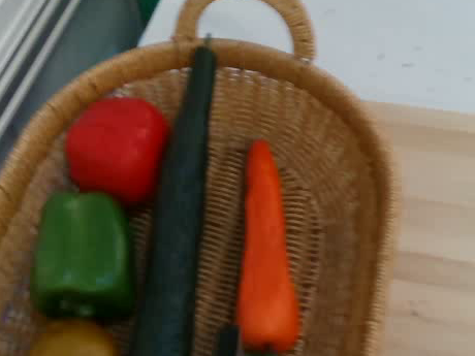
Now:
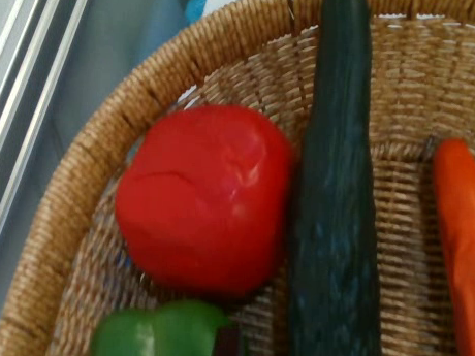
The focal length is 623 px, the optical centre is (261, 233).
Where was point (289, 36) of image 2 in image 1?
[176, 70]
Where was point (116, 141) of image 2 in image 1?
[70, 108]
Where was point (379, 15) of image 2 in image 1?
[226, 67]
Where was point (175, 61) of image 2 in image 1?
[109, 71]
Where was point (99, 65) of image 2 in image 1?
[50, 94]
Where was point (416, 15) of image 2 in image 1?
[244, 70]
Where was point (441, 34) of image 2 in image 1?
[258, 82]
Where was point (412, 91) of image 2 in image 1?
[245, 114]
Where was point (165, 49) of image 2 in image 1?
[105, 63]
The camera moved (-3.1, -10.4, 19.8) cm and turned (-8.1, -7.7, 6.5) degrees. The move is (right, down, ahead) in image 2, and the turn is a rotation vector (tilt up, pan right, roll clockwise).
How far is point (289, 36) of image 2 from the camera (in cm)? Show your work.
Match in image 1: (176, 70)
Lens distortion: small
Corrected for the turn = (176, 70) rotated by (8.1, 7.7, -6.5) degrees = (235, -19)
Disparity in y = -19 - 36 = -55 px
Pixels from centre = -19 - 233 = -252 px
Depth = (focal length * move down - pixels from centre * move ahead) / disparity = (623 * (-10.4) - (-252) * 19.8) / (-55) = (-6479.2 - (-4989.6)) / (-55) = -1489.6 / (-55) = 27.1 cm
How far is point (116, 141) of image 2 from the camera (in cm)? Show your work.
Match in image 1: (70, 108)
Lens distortion: small
Corrected for the turn = (70, 108) rotated by (8.1, 7.7, -6.5) degrees = (135, 37)
Disparity in y = 37 - 141 = -104 px
Pixels from centre = 37 - 233 = -196 px
Depth = (focal length * move down - pixels from centre * move ahead) / disparity = (623 * (-10.4) - (-196) * 19.8) / (-104) = (-6479.2 - (-3880.8)) / (-104) = -2598.4 / (-104) = 25.0 cm
